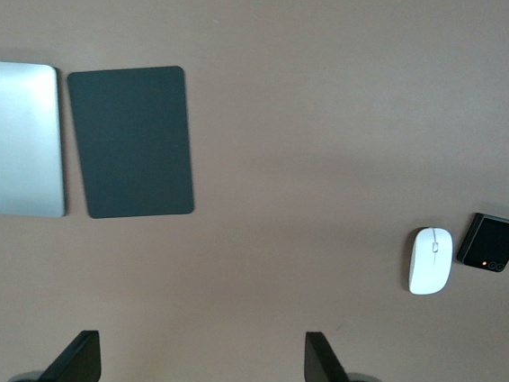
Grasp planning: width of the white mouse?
About 2.5 in
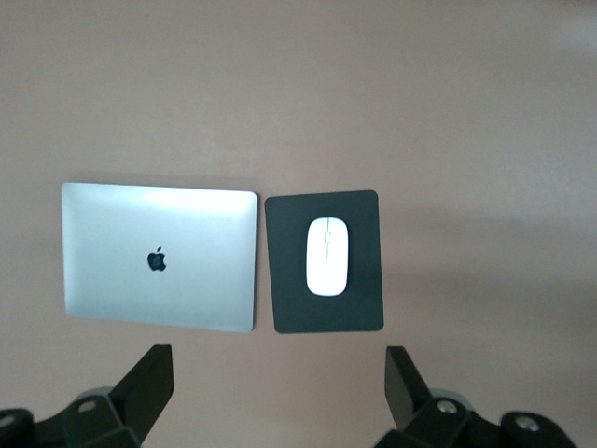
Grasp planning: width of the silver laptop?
About 8.3 in
